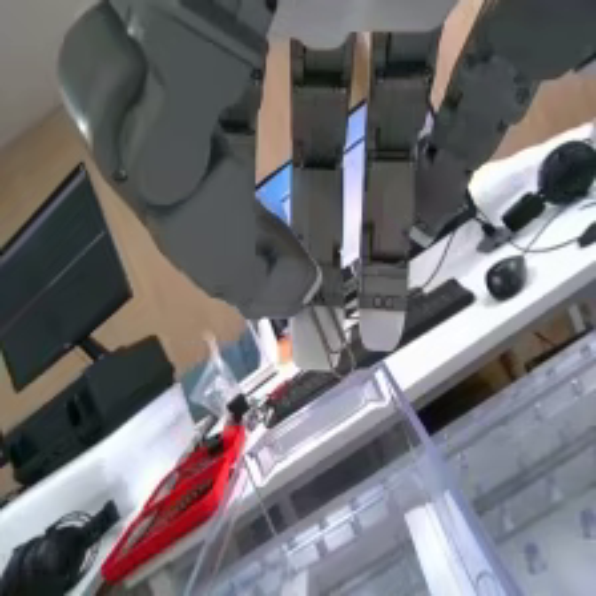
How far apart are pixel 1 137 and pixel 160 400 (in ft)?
8.274

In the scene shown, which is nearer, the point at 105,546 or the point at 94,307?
the point at 105,546

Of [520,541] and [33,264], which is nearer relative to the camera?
[520,541]

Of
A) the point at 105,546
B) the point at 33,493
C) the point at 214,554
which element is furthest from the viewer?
the point at 33,493

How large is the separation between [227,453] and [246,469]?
495 millimetres

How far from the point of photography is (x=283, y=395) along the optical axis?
33.96 inches

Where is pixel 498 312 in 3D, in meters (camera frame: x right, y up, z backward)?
(0.304, -0.018, -0.561)

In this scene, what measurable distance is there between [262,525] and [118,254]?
3.081 ft

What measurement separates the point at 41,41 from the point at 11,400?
1922mm

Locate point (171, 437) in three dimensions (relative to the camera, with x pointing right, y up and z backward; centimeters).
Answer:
(-38.4, -31.3, -107.0)

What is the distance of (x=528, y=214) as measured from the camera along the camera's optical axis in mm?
840

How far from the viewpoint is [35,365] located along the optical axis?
1.127 m

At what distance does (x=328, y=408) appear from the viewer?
0.231 meters

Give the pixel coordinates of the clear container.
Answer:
[315,424]

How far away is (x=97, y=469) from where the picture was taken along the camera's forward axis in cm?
82.6

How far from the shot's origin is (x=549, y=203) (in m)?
0.847

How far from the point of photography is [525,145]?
234.7cm

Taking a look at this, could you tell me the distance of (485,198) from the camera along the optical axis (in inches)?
36.16
